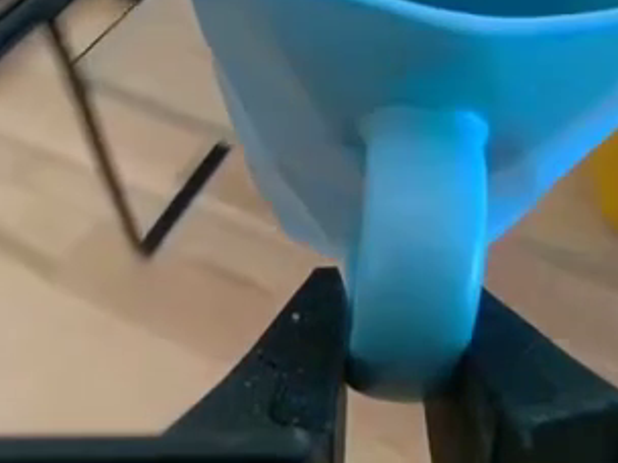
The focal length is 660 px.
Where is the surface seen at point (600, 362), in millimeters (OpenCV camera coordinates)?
(152, 68, 351)

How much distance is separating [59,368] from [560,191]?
0.273 m

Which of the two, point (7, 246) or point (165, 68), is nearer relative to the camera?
point (165, 68)

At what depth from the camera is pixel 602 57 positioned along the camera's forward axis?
0.259 feet

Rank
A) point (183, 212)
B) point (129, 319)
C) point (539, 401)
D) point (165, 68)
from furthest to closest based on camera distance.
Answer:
point (183, 212), point (129, 319), point (165, 68), point (539, 401)

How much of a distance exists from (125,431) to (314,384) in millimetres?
304

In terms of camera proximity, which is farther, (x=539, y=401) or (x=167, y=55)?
(x=167, y=55)

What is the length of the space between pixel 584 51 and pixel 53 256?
0.379 metres

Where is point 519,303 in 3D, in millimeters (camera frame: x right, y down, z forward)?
(117, 40, 373)

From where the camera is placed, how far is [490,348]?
0.248ft

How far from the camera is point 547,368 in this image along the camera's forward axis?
70 millimetres

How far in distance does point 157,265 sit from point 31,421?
0.107 meters

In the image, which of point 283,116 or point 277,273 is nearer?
point 283,116

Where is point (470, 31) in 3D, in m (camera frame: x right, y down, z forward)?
(0.018, -0.023, 0.074)

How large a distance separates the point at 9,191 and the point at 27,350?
0.118 metres

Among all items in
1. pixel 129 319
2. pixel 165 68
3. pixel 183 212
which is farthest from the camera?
pixel 183 212

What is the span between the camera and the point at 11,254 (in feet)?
1.335

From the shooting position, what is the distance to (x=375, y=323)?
77mm

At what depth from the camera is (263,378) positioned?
6.8cm

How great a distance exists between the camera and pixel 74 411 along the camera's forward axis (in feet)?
1.149

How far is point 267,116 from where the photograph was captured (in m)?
0.101

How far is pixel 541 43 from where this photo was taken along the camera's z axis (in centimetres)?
7.5

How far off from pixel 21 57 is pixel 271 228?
0.260 metres
